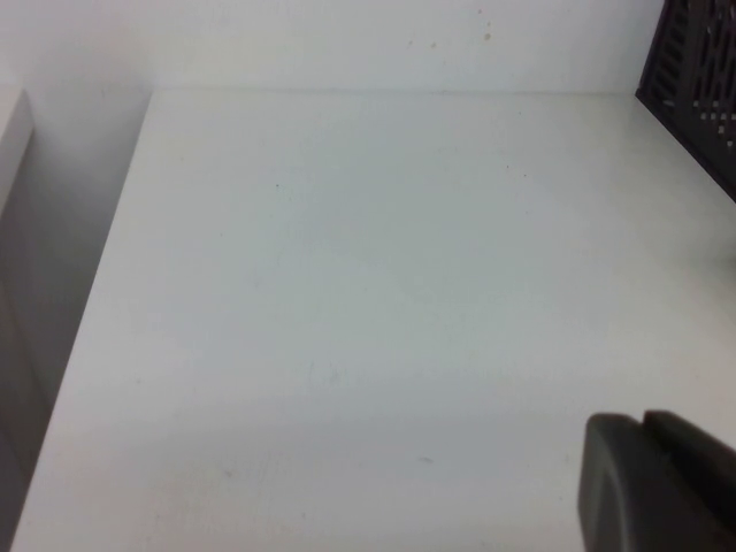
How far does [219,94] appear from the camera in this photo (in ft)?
1.711

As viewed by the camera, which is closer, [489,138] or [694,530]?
[694,530]

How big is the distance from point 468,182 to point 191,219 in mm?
180

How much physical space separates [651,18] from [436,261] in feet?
1.004

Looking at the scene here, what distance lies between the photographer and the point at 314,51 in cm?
52.1

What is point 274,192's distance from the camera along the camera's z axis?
43.2cm

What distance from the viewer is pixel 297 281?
370 mm

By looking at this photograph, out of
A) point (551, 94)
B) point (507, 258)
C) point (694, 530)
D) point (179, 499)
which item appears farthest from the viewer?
point (551, 94)

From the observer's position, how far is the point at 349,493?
27.6 cm

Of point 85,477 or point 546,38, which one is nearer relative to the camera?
point 85,477

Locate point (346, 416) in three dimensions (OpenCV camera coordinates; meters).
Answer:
(-0.007, 0.058, 0.304)

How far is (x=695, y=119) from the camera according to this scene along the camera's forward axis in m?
0.510

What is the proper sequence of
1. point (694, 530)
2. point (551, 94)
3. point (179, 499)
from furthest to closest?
point (551, 94)
point (179, 499)
point (694, 530)

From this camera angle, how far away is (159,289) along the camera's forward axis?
1.169ft

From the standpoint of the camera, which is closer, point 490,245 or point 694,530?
point 694,530

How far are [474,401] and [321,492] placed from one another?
84 mm

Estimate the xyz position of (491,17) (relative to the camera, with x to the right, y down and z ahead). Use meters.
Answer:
(0.096, -0.201, 0.525)

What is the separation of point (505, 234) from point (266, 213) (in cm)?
14.4

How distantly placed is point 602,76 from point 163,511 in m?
0.478

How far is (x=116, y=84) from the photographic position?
518 millimetres

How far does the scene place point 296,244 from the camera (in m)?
0.394

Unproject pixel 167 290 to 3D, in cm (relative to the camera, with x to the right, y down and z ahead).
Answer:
(-10.1, 0.3, 35.7)

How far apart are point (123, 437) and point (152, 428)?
12 mm
